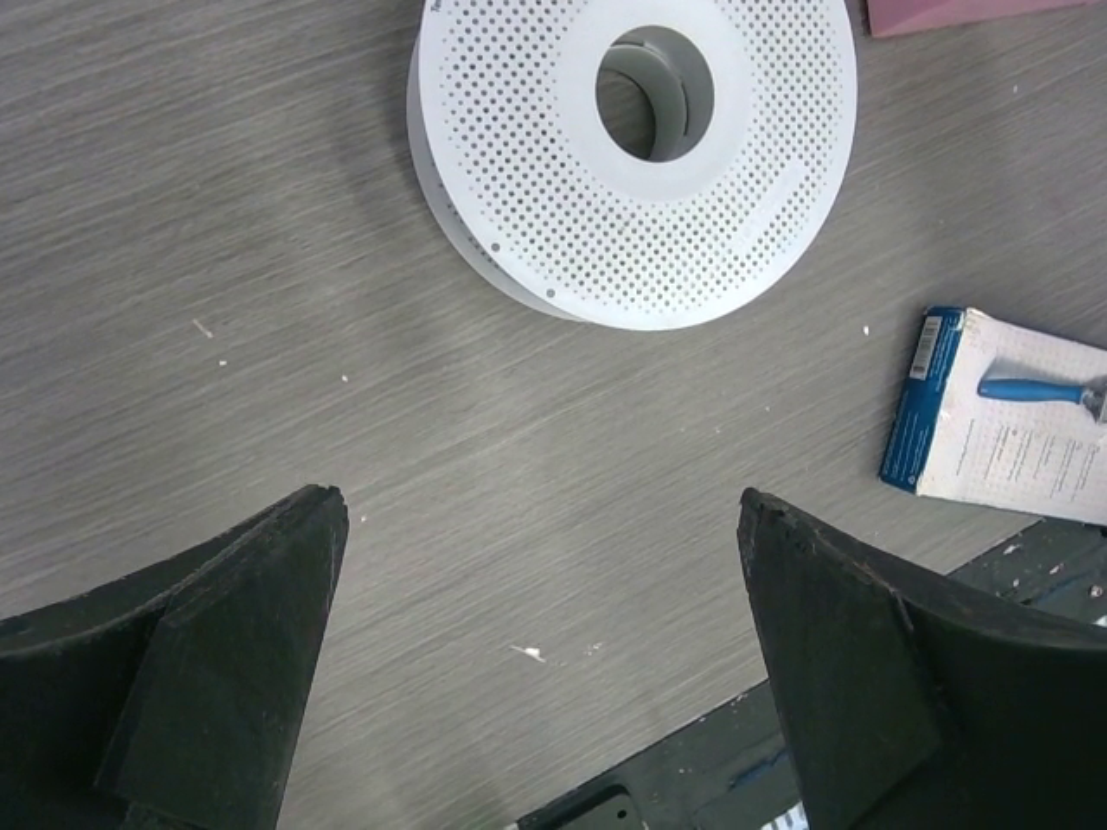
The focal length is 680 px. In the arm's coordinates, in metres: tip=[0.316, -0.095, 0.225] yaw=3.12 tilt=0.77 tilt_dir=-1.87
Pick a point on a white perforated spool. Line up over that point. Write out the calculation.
White perforated spool: pixel (590, 232)
Where the gripper would land: (438, 396)
Offset right in the image ≈ 0.058 m
Offset up in the image ≈ 0.075 m
Image right, in the arm's axes = (cos(yaw), sin(yaw)) = (cos(3.12), sin(3.12)) = (-1.000, 0.022)
Image up, in the arm's axes = (-sin(yaw), cos(yaw)) = (-0.022, -1.000)
Move = offset right · image right + offset up · image up = 0.058 · (-1.000, 0.022) + 0.075 · (-0.022, -1.000) = (-0.060, -0.074) m
New position = tip + move = (0.316, -0.095) + (-0.060, -0.074) = (0.256, -0.169) m
Length of the move = √((-0.060)² + (-0.074)²) = 0.095 m
Already lined up (within 0.02 m)? 0.095 ≥ 0.02, so no
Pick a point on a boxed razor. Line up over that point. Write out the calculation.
Boxed razor: pixel (1000, 424)
Where the gripper would land: (438, 396)
Offset right in the image ≈ 0.337 m
Offset up in the image ≈ -0.024 m
Image right, in the arm's axes = (cos(yaw), sin(yaw)) = (cos(3.12), sin(3.12)) = (-1.000, 0.022)
Image up, in the arm's axes = (-sin(yaw), cos(yaw)) = (-0.022, -1.000)
Move = offset right · image right + offset up · image up = 0.337 · (-1.000, 0.022) + (-0.024) · (-0.022, -1.000) = (-0.336, 0.031) m
New position = tip + move = (0.316, -0.095) + (-0.336, 0.031) = (-0.020, -0.064) m
Length of the move = √((-0.336)² + 0.031²) = 0.337 m
Already lined up (within 0.02 m)? 0.337 ≥ 0.02, so no
